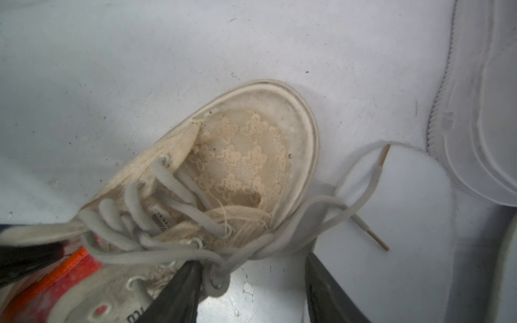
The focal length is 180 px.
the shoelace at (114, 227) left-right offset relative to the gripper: left: 66 mm
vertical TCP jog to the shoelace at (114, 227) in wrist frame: up: 24 mm
